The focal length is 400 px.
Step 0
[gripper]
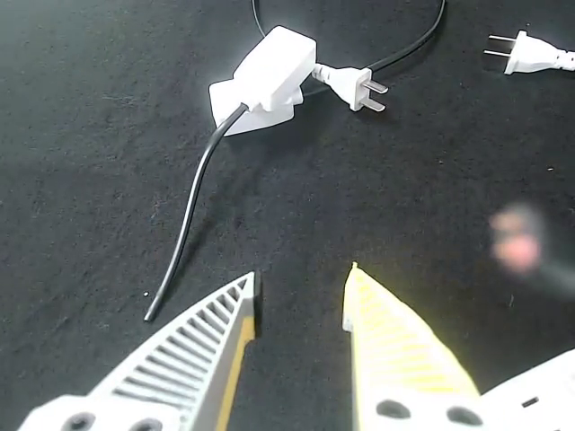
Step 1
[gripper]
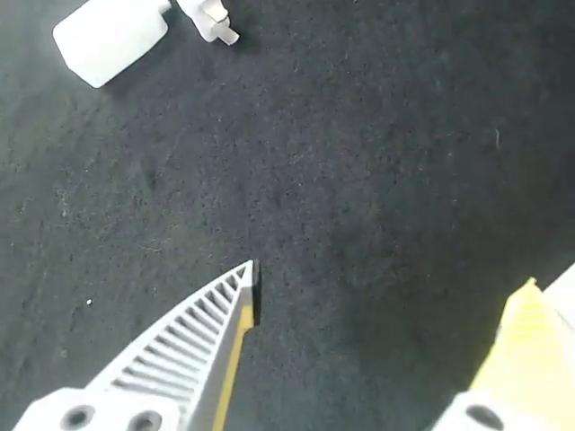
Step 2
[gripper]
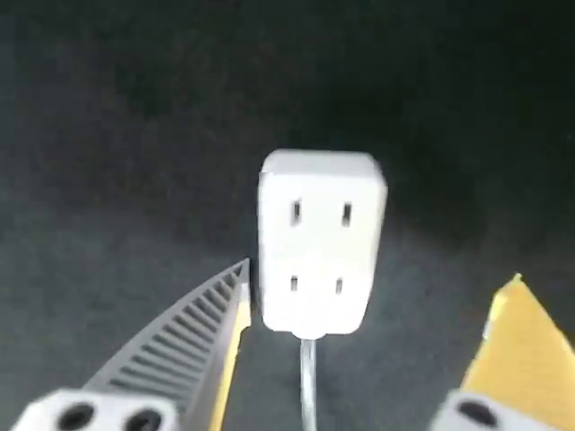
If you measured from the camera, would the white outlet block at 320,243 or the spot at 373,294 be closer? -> white outlet block at 320,243
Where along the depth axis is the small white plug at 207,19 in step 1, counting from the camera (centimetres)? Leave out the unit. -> 18.8
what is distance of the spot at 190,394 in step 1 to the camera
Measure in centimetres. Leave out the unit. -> 8.7
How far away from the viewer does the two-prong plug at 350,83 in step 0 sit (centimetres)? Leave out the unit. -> 25.5
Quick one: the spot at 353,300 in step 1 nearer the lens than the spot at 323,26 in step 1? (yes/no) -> yes
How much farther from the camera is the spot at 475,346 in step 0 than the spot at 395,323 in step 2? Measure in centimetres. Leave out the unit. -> 3.8
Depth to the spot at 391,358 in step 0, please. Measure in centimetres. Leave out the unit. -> 9.1
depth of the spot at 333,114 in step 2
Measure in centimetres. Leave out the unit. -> 12.4
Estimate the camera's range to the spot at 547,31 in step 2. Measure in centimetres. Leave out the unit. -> 11.1
